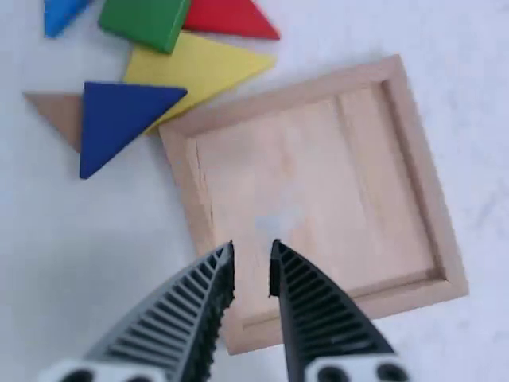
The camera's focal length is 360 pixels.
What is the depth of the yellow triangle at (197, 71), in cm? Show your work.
Actual span: about 3.4 cm
Edge pixels: (179, 34), (211, 97)
Span in pixels = sqrt((211 - 179)^2 + (97 - 34)^2) = 71 px
Depth = focal length * actual span / span in pixels = 360 * 3.4 / 71 = 17.2 cm
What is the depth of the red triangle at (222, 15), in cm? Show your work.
Actual span: about 3.9 cm
Edge pixels: (188, 11), (268, 21)
Span in pixels = sqrt((268 - 188)^2 + (21 - 11)^2) = 81 px
Depth = focal length * actual span / span in pixels = 360 * 3.9 / 81 = 17.3 cm
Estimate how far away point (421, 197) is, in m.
0.174
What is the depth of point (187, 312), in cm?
9.6
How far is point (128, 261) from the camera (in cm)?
18.4
